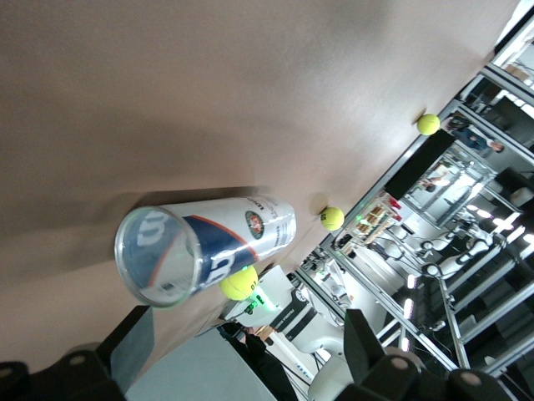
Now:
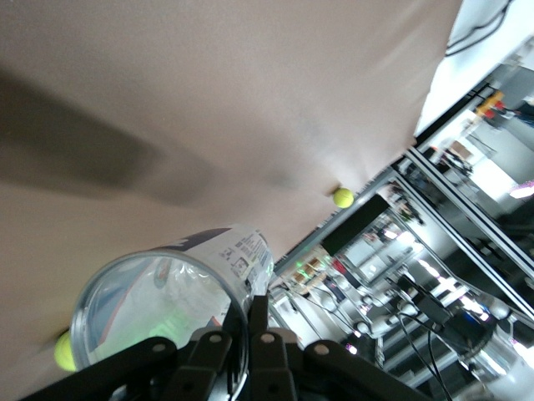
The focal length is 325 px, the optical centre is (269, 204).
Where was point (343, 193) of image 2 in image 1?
[429, 118]
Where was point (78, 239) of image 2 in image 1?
[277, 145]
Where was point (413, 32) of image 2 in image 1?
out of view
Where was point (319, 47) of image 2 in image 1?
out of view
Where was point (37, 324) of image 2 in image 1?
hidden
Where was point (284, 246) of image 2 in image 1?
[363, 187]
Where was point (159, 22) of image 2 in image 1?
out of view
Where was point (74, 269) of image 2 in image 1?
[260, 185]
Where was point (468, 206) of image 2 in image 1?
out of view
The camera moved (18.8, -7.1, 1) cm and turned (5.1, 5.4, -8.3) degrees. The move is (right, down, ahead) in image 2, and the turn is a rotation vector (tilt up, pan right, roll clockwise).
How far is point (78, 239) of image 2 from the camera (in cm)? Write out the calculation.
In image 1: (277, 145)
Lens distortion: small
Without the rotation = (277, 145) rotated by (-5.1, -5.4, 8.3) degrees = (253, 174)
Parallax in x = 253 - 78 = 175 px
Pixels from centre = 253 - 269 = -16 px
Depth = (focal length · move right - pixels from centre · move ahead) / parallax = (325 · 18.8 - (-16) · 1) / 175 = (6110 - (-16)) / 175 = 6126 / 175 = 35.0 cm
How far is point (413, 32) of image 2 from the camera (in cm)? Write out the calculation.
In image 1: out of view, so can't triangulate
Depth by eye ≈ 49.1 cm
